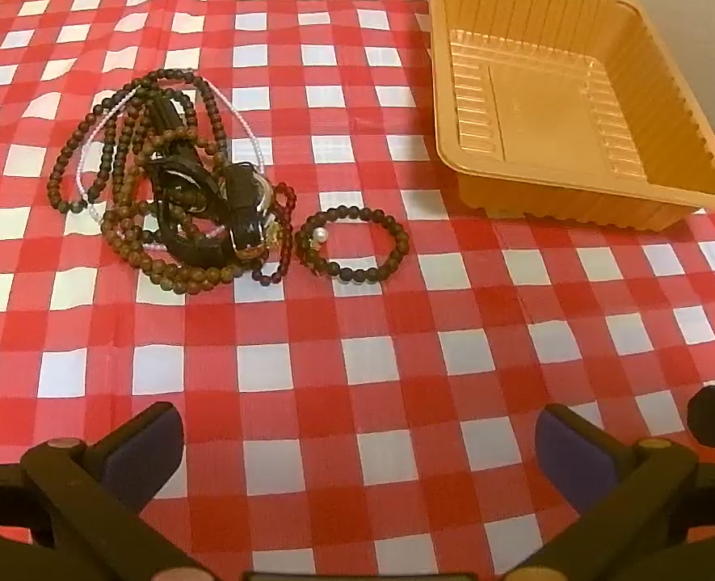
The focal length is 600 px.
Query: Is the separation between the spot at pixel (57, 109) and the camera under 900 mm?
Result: Yes.
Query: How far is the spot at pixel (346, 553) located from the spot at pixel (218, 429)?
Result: 87 mm.
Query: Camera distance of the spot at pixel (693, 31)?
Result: 897 mm.
